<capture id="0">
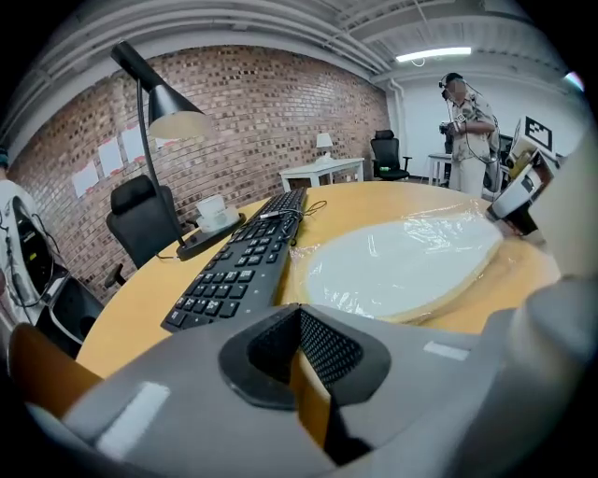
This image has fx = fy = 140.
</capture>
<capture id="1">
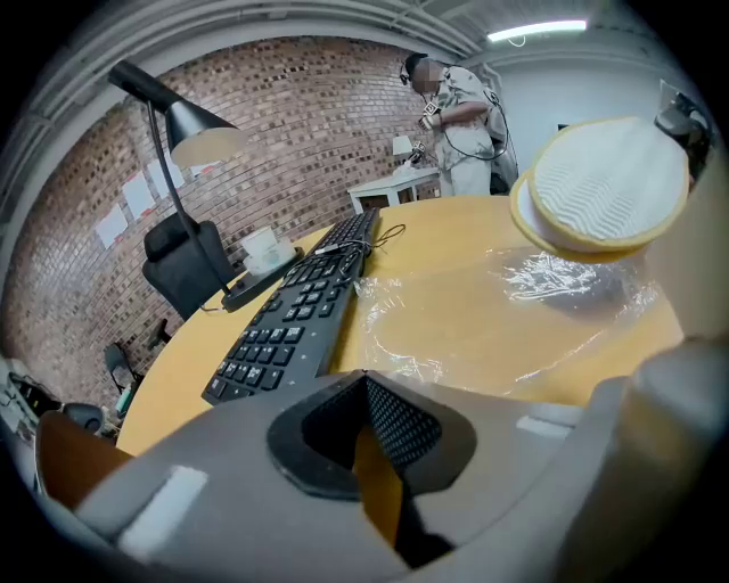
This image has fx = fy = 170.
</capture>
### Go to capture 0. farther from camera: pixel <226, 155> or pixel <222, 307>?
pixel <226, 155>

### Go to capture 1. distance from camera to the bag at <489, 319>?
4.7 inches

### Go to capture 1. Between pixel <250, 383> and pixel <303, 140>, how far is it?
64.2 inches

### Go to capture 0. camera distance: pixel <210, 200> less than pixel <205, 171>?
yep

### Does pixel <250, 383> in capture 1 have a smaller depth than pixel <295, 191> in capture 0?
yep

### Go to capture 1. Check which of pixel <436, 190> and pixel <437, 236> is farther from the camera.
pixel <436, 190>

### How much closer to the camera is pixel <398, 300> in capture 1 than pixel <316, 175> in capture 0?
38.8 inches

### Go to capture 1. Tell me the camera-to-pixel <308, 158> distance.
45.5 inches

